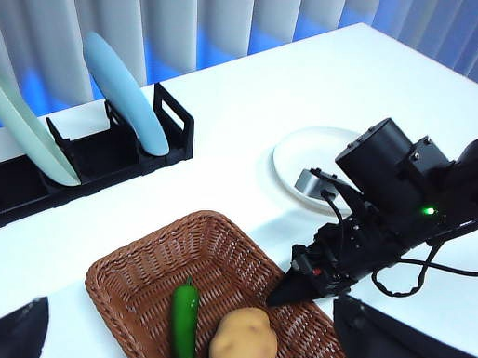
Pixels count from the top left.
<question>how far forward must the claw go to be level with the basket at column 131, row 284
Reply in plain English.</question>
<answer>Along where the gripper points, the separation between its tips and the basket at column 131, row 284 is 13.9 inches.</answer>
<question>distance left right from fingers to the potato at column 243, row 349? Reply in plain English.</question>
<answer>The arm's lateral step to align the jaws with the potato at column 243, row 349 is 0.4 inches to the right.</answer>
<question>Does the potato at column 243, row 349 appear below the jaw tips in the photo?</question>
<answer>Yes.</answer>
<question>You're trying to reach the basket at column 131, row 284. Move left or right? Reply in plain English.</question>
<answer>To reach the basket at column 131, row 284, the hand has to go left.</answer>
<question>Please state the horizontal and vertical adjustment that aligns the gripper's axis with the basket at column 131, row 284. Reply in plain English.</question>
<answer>Aligning the claw with the basket at column 131, row 284 in gripper coordinates takes 3.0 inches to the left and 7.2 inches down.</answer>
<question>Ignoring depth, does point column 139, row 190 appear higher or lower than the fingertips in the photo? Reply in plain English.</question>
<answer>Point column 139, row 190 is higher in the photo.</answer>
